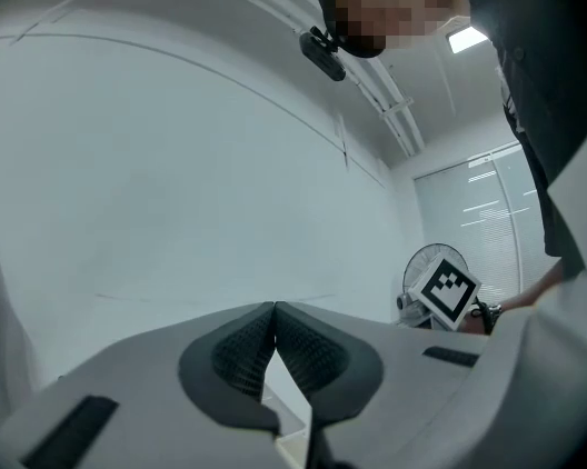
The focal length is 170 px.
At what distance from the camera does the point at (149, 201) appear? 39.5 centimeters
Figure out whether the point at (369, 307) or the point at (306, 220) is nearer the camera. the point at (306, 220)
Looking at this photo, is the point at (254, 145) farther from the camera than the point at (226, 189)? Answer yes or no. yes
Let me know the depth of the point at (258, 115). 73.1 centimeters
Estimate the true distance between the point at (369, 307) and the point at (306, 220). 85.6 centimeters
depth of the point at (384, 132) 215.6 centimeters
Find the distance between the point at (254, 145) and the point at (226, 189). 27.8 centimeters
